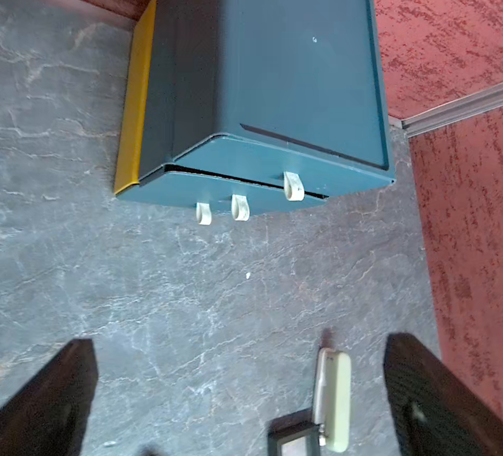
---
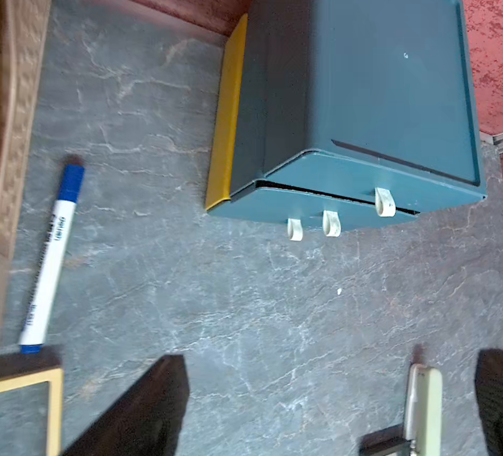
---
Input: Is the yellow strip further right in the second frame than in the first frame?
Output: yes
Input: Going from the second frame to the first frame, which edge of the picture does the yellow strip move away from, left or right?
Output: right
